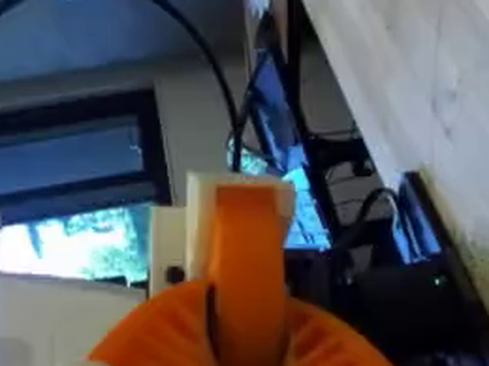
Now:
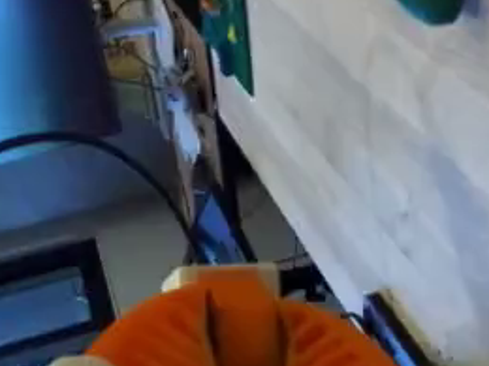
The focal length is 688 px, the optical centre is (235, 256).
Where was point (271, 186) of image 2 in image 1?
[330, 52]
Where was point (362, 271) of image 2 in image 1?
[405, 149]
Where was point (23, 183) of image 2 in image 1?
[88, 21]
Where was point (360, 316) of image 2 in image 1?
[395, 192]
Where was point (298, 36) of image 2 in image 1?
out of view
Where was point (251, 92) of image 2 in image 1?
out of view
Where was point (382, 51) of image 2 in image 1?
out of view
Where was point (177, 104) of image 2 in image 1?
out of view
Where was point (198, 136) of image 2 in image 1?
out of view
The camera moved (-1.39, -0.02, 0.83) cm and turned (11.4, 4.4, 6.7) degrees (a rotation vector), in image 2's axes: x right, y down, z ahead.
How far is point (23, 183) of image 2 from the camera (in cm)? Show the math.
Same point in image 1: (88, 21)
Lens distortion: small
With the camera's turn undone = (88, 21) rotated by (-11.4, -4.4, -6.7) degrees = (21, 184)
Parallax in x = 21 - 23 = -2 px, too small to triangulate
Depth: about 353.2 cm
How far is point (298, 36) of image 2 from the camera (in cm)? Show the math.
Same point in image 1: out of view, so can't triangulate
Depth: about 53.0 cm
